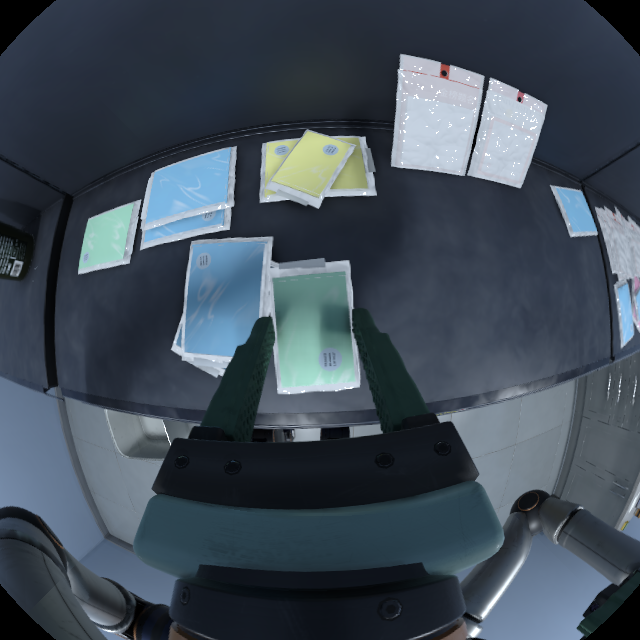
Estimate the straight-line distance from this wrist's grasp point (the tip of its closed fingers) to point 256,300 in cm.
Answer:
6.4

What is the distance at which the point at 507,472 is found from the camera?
1.238m

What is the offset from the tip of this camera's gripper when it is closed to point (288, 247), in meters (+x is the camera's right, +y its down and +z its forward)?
(-0.024, -0.069, 0.054)

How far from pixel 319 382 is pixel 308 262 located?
0.084m

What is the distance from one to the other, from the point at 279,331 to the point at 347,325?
46 mm

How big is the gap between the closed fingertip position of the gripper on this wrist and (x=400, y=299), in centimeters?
9.5

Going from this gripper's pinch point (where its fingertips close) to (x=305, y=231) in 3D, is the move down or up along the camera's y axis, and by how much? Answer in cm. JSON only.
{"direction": "up", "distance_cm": 8.5}

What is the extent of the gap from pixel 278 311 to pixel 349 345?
53mm

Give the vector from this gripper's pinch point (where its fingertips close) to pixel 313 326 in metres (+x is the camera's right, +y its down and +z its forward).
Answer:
(0.000, 0.002, 0.000)

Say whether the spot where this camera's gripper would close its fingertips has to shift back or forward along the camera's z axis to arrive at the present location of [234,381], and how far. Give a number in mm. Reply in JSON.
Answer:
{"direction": "back", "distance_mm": 68}

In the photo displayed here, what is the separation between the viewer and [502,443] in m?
1.255

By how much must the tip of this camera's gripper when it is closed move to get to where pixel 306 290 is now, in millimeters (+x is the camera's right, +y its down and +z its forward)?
(-4, -22, 1)

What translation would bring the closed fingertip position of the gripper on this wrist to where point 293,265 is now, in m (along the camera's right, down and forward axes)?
(-0.014, -0.041, 0.006)

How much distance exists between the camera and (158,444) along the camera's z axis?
3.993ft

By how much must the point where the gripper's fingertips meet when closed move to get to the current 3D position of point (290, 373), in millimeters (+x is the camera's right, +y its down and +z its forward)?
(-15, 34, -2)

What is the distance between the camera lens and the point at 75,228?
0.762 feet

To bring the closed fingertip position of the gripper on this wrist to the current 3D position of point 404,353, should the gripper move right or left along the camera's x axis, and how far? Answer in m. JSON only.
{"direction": "right", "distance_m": 0.081}

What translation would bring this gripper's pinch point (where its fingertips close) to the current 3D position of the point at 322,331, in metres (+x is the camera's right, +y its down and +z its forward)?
(0.006, 0.005, -0.001)

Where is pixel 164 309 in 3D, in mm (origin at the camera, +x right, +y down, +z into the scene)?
(-159, -11, 222)

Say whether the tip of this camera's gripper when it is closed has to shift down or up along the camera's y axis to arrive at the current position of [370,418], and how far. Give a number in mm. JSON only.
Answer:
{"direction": "down", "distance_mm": 87}
